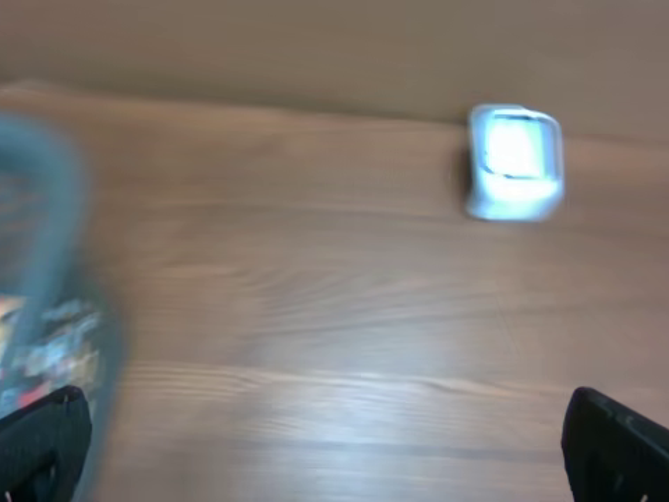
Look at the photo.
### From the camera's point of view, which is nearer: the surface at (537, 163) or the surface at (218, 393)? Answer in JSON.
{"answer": "surface at (218, 393)"}

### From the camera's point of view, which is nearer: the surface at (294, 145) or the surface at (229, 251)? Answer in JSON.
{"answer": "surface at (229, 251)"}

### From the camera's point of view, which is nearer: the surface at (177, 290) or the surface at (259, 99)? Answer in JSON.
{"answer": "surface at (177, 290)"}

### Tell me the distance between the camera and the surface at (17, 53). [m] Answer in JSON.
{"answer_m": 0.609}

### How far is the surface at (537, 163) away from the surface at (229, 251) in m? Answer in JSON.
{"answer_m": 0.401}

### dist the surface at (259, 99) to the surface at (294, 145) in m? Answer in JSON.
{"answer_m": 0.097}

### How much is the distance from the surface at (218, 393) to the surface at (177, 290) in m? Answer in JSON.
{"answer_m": 0.131}

